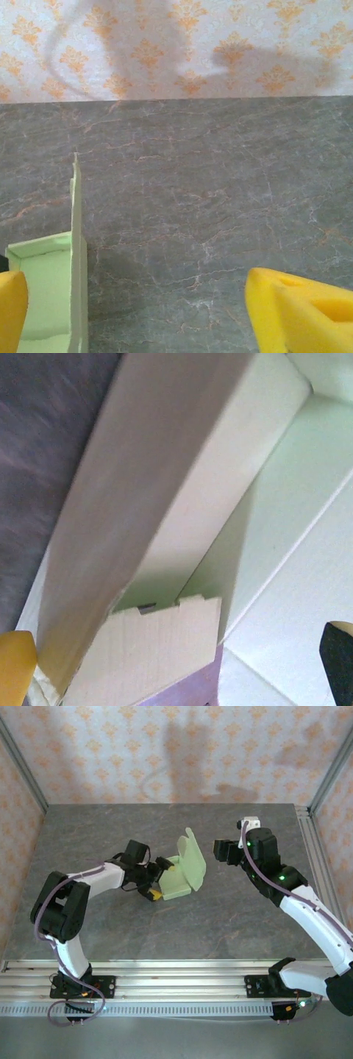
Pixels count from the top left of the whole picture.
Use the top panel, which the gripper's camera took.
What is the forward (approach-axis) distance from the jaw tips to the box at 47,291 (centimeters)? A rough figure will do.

20cm.

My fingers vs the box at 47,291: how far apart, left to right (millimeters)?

115mm to the left.

